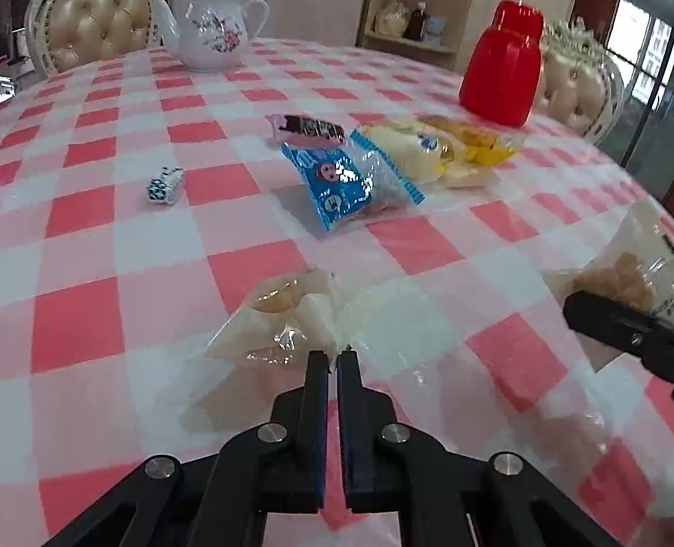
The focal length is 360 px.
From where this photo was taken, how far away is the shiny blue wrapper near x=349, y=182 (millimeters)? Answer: 245 mm
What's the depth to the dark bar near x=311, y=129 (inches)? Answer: 12.7 in
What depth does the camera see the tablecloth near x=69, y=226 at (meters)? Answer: 0.204 m
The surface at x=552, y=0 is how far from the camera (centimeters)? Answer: 87.0 cm
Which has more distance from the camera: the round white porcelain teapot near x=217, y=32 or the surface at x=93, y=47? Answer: The surface at x=93, y=47
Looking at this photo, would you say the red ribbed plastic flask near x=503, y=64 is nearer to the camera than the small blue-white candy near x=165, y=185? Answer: No
